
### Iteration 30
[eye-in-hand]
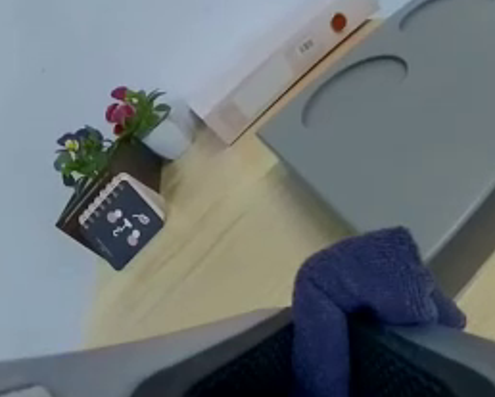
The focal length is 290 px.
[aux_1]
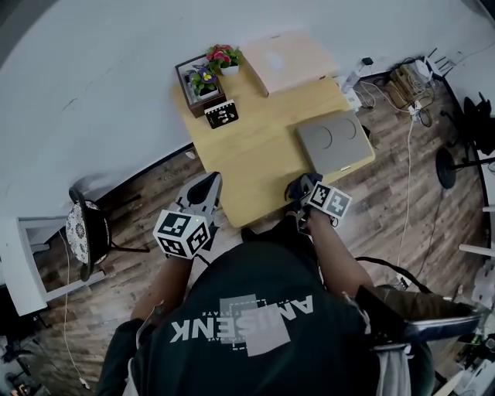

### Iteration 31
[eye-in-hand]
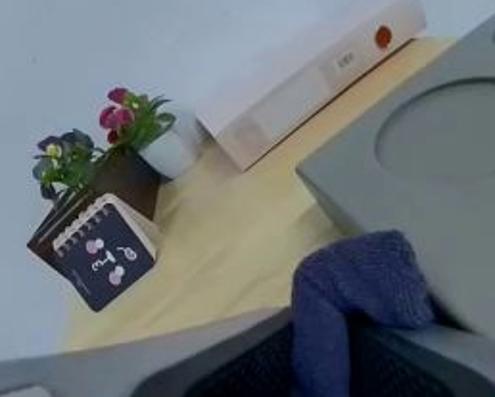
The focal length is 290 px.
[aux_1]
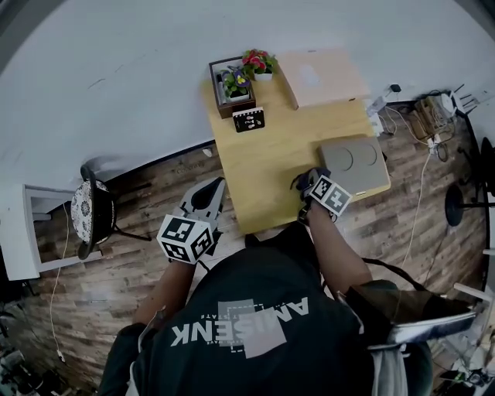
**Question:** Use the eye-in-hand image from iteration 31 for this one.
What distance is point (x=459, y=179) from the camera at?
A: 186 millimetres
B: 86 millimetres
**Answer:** B

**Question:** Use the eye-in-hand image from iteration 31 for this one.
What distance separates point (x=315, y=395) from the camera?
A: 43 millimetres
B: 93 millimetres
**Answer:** B

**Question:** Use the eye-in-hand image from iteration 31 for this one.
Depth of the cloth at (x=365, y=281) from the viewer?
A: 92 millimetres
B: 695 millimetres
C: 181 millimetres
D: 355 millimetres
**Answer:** A

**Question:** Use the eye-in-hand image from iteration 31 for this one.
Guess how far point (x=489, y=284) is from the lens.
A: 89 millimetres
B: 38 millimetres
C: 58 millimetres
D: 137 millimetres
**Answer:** C

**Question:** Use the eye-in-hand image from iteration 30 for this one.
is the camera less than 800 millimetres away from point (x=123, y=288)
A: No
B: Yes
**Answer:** B

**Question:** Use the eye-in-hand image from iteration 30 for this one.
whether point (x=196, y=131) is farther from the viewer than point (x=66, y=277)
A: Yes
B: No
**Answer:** B

